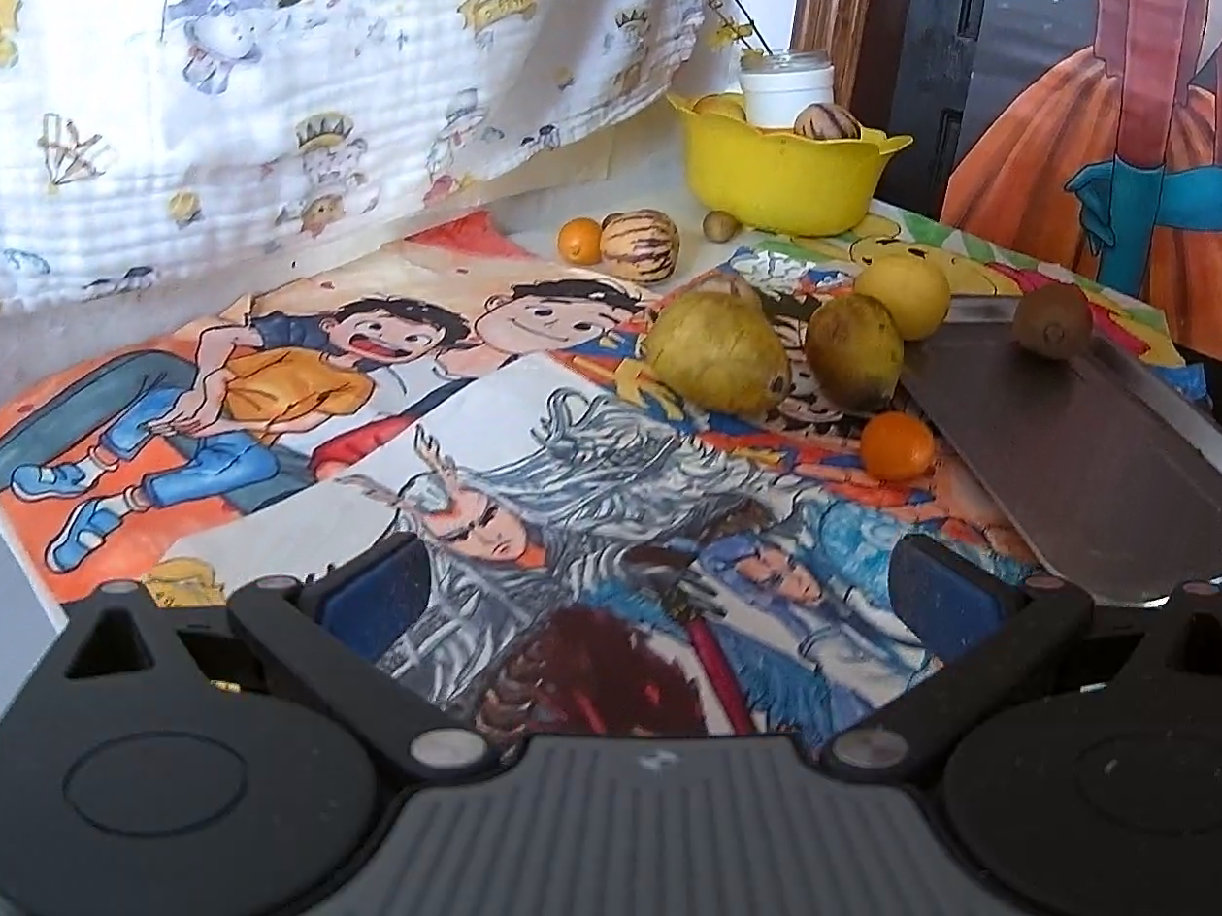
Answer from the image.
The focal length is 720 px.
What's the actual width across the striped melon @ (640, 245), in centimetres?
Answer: 5.1cm.
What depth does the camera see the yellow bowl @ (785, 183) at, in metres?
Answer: 0.567m.
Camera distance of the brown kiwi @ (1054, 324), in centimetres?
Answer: 41.5cm.
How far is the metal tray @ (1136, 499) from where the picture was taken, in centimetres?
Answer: 30.4cm.
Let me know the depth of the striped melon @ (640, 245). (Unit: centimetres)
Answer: 44.8cm.
